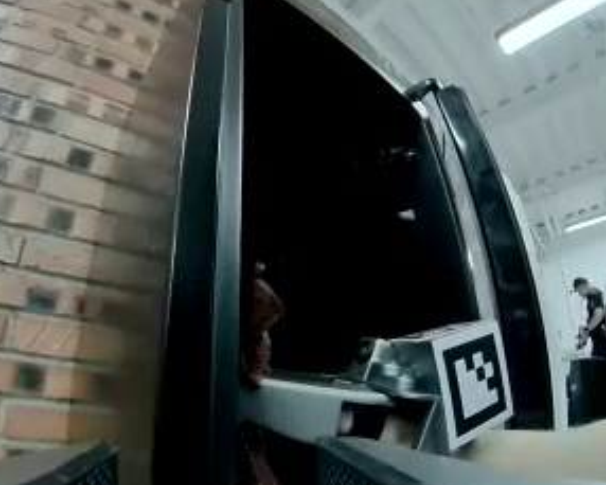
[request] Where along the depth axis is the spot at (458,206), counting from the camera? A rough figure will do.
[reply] 41 centimetres
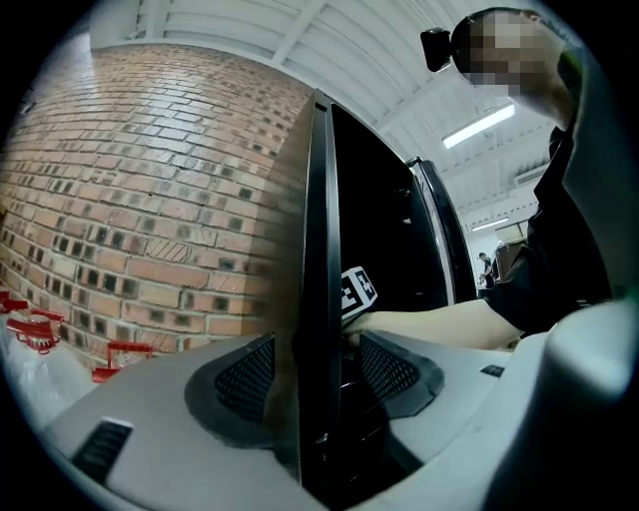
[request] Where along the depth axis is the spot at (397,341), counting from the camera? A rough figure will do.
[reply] 8 centimetres
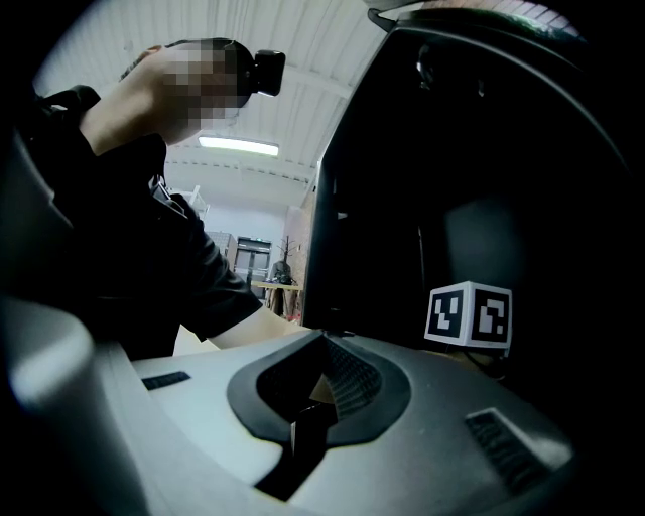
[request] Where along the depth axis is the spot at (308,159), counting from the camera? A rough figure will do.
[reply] 237 centimetres
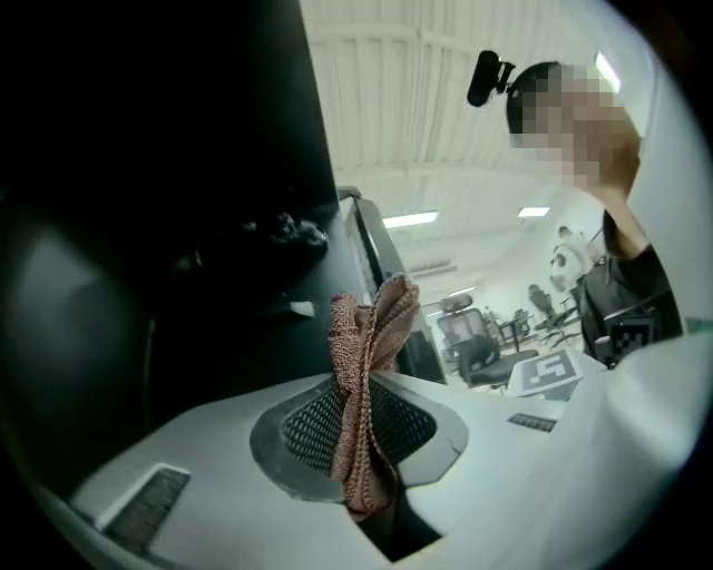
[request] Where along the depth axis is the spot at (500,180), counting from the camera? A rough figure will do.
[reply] 204 centimetres
